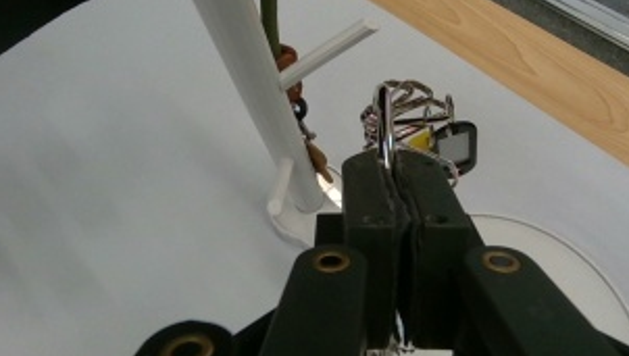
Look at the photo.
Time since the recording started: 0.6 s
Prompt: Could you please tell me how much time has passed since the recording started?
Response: It has been 0.6 s since the recording started.

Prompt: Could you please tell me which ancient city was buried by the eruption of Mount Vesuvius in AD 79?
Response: Pompeii was buried by the eruption of Mount Vesuvius in AD 79.

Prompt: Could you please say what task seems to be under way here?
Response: The gripper seems to be moving a bunch of keys to or from a white stand with pegs.

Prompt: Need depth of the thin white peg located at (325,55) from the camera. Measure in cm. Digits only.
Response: 19

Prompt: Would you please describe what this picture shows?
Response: A dark robotic gripper holds a metal ring with a bunch of keys or similar small items near a white stand with pegs, on a pale surface with a wooden edge.

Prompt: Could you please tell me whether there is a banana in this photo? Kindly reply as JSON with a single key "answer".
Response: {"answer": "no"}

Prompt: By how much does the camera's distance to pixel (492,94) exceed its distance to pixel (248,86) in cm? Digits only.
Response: 14

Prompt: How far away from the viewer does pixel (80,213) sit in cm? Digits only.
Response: 36

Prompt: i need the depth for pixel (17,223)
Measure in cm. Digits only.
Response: 36

